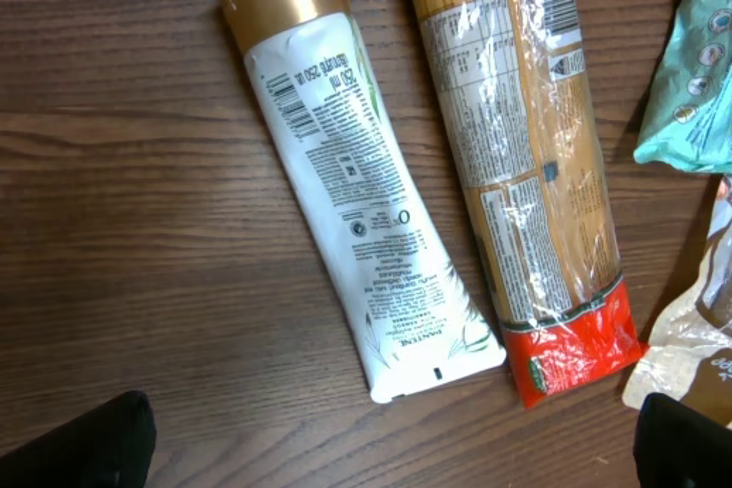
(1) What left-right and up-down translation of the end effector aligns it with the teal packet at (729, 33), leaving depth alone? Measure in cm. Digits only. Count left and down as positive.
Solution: -19.6, -7.2
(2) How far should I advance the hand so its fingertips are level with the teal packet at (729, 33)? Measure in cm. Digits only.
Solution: 21.9
